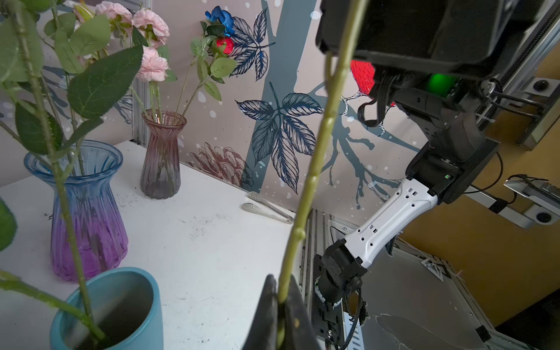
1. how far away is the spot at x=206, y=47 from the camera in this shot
53.3 centimetres.
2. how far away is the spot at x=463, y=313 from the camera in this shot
59.3 centimetres.
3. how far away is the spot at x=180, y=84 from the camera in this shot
66.6 centimetres.
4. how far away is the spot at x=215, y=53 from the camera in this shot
54.2 centimetres.
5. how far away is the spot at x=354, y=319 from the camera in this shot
43.2 centimetres.
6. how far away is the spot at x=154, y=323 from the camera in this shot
17.8 centimetres.
